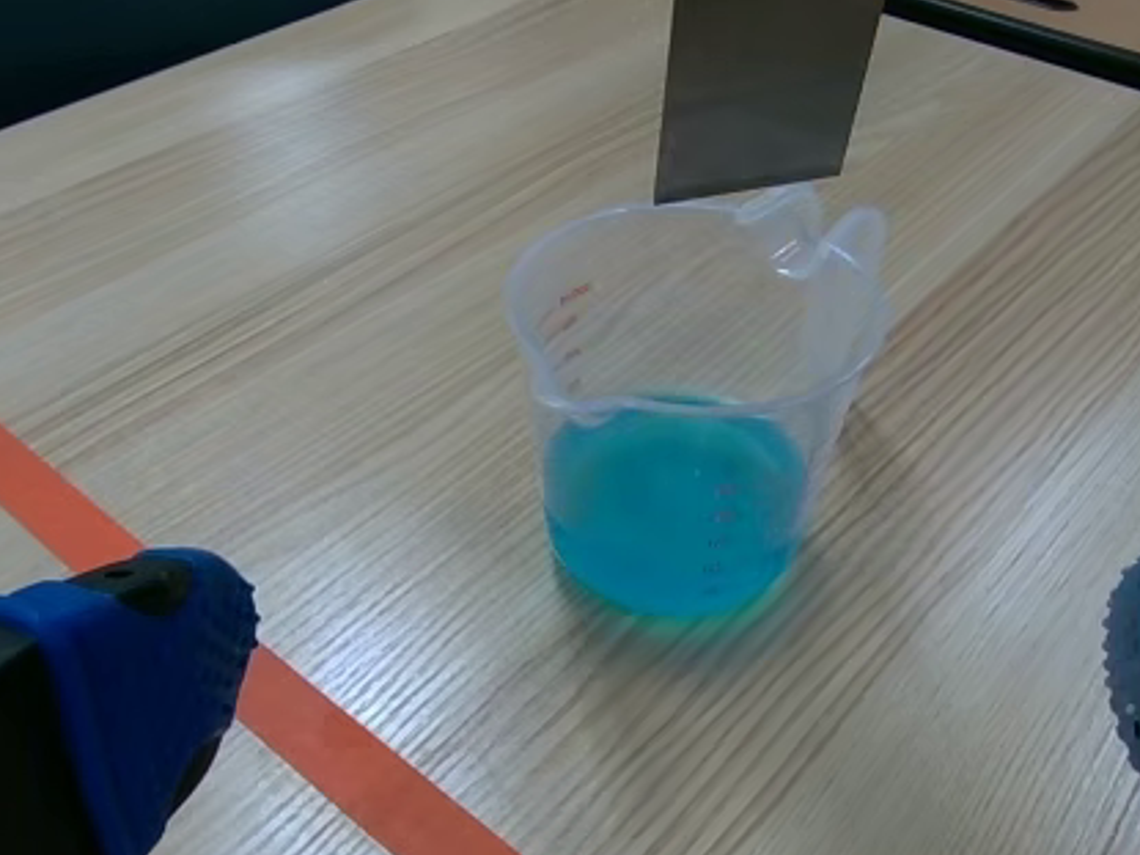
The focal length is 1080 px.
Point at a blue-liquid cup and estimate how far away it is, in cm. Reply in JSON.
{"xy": [701, 336], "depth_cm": 32.6}
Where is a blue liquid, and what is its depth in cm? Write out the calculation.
Pixel: (671, 507)
Edge pixels: (547, 525), (802, 498)
Apparent size = sqrt((802 - 547)^2 + (525 - 498)^2) = 256 px
Physical size: about 7.1 cm
Distance from the camera = focal length * physical size / apparent size = 1080 * 7.1 / 256 = 30.0 cm
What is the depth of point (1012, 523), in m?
0.34
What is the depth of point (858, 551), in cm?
33.0
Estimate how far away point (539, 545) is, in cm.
33.2
